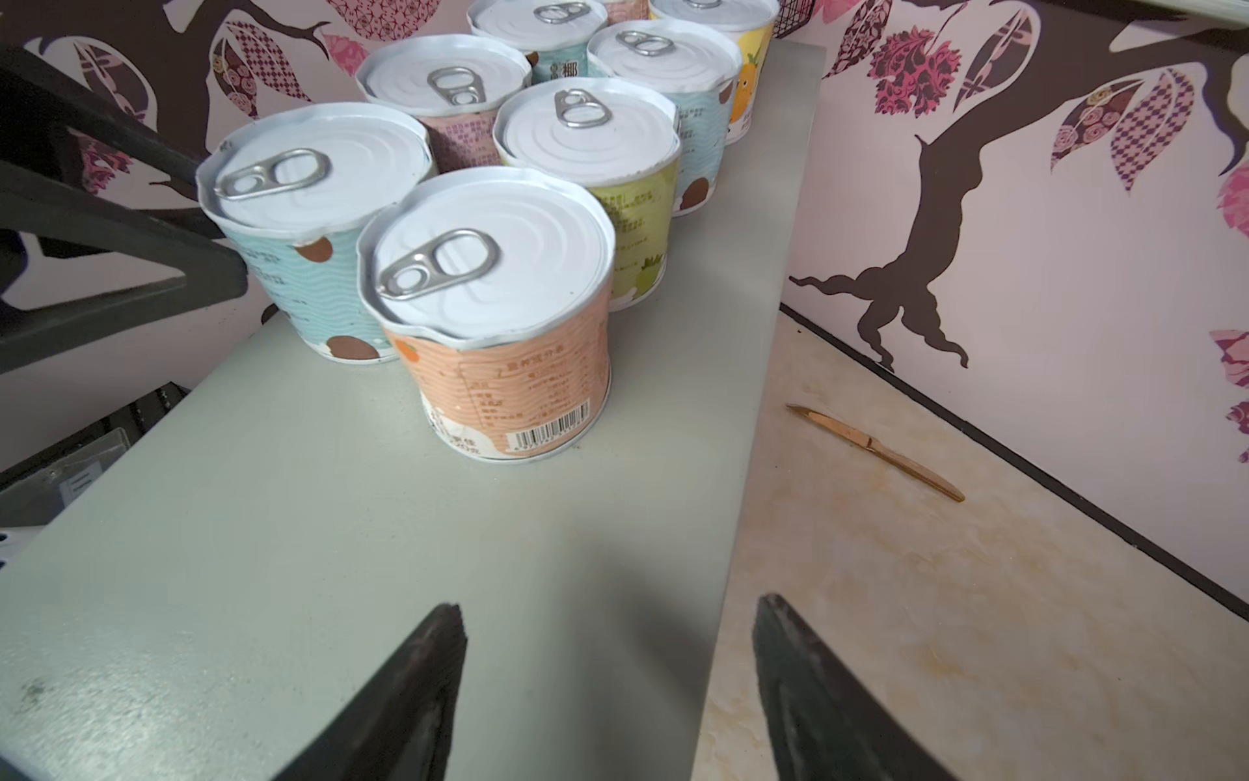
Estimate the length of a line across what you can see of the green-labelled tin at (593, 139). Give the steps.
True span ≈ 8.2 cm
Opposite edges: (551, 82), (667, 240)
Span in pixels = √((667 - 551)² + (240 - 82)²) = 196 px
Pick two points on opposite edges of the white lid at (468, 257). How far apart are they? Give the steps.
True span ≈ 7.2 cm
Opposite edges: (361, 263), (612, 251)
Span in pixels = √((612 - 361)² + (263 - 251)²) = 251 px
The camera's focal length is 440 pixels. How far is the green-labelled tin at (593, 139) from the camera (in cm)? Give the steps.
Distance from the camera = focal length · true span / span in pixels = 440 · 8.2 / 196 = 18.4 cm
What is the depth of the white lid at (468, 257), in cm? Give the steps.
Distance from the camera = focal length · true span / span in pixels = 440 · 7.2 / 251 = 12.6 cm
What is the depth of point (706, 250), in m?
0.224
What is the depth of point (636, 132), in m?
0.171
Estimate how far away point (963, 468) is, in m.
0.544
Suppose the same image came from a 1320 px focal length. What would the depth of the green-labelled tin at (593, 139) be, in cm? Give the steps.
Distance from the camera = focal length · true span / span in pixels = 1320 · 8.2 / 196 = 55.2 cm
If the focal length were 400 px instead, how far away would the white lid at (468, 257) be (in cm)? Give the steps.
Distance from the camera = focal length · true span / span in pixels = 400 · 7.2 / 251 = 11.5 cm
